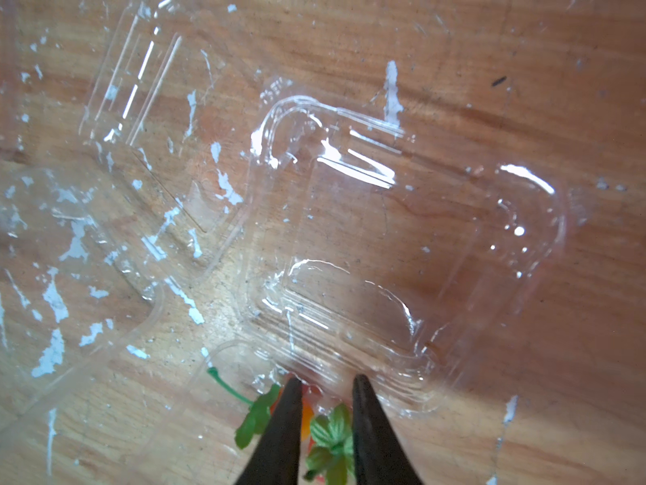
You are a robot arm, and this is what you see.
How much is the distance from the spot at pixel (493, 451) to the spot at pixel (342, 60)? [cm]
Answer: 17.9
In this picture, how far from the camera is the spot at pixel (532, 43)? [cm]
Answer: 10.7
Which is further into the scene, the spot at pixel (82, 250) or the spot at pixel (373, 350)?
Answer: spot at pixel (82, 250)
